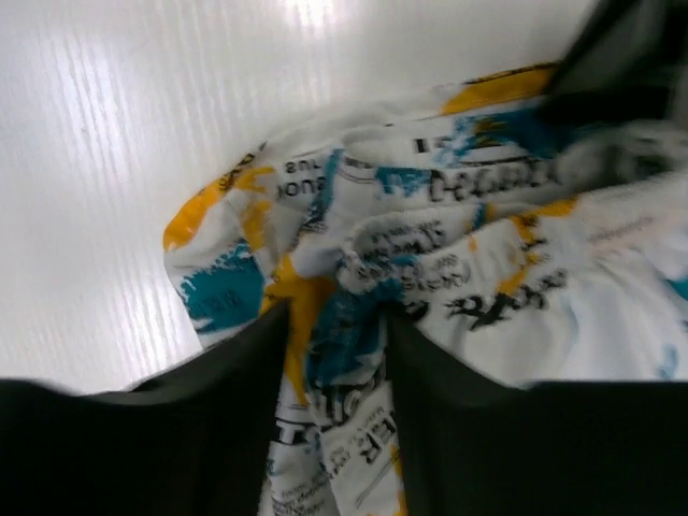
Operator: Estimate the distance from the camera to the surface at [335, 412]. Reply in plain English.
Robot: Roughly 14.2 centimetres from the viewpoint.
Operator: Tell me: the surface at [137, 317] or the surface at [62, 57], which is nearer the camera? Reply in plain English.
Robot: The surface at [62, 57] is closest.
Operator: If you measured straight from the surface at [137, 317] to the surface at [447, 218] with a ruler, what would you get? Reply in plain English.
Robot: Straight line: 14.4 centimetres.
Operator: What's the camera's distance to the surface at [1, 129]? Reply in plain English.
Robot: The camera is 16.4 centimetres from the surface at [1, 129].
